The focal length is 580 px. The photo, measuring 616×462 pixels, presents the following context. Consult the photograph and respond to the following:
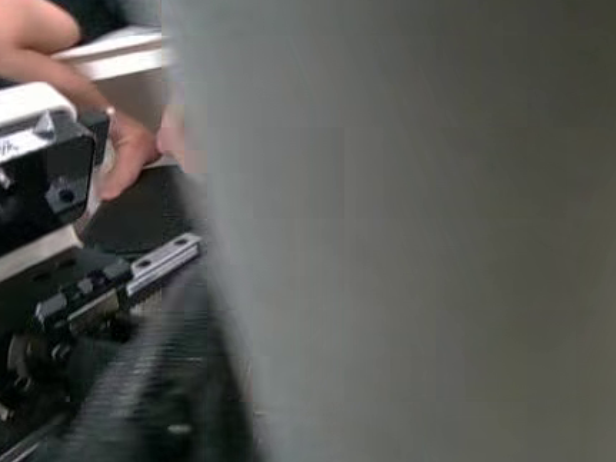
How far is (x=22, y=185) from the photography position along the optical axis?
169mm

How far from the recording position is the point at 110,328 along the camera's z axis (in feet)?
0.625

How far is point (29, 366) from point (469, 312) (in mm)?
171

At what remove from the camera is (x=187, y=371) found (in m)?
0.064

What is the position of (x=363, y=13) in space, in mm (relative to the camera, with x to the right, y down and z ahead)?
(4, -17, 43)

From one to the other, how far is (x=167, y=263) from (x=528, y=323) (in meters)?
0.182

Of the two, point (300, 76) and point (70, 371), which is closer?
point (300, 76)

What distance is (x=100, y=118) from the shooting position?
187mm

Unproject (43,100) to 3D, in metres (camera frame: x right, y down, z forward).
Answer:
(-0.076, -0.038, 0.170)

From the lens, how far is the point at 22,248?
0.184 meters

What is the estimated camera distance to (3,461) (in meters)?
0.175

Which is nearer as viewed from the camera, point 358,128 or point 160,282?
point 358,128

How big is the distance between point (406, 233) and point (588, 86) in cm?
1.9

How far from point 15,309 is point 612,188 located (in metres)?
0.176

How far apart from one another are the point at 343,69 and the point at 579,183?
22 mm

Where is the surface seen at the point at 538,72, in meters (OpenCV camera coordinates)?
(0.017, -0.012, 0.042)

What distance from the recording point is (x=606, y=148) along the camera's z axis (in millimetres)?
45

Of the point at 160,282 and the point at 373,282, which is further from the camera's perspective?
the point at 160,282

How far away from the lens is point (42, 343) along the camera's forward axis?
0.178 m

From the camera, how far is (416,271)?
52mm

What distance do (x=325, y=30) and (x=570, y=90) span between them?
0.019 m
